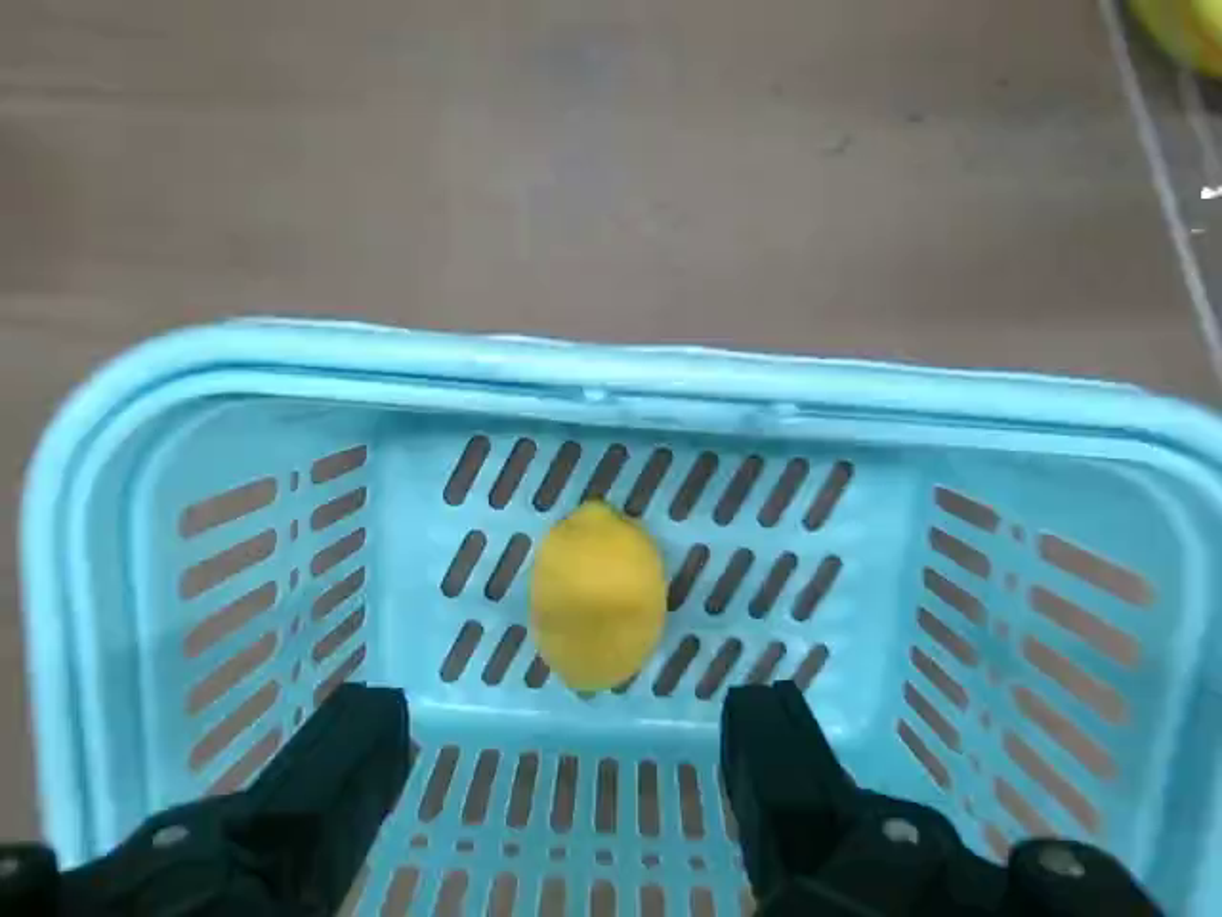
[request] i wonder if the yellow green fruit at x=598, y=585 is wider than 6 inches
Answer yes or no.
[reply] no
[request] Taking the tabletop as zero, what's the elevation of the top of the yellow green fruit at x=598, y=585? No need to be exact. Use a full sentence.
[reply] Measured up from the tabletop, the highest point of the yellow green fruit at x=598, y=585 is at 2 inches.
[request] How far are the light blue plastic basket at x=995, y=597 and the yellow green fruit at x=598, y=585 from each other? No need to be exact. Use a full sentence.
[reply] The actual distance between the light blue plastic basket at x=995, y=597 and the yellow green fruit at x=598, y=585 is close to 6 inches.
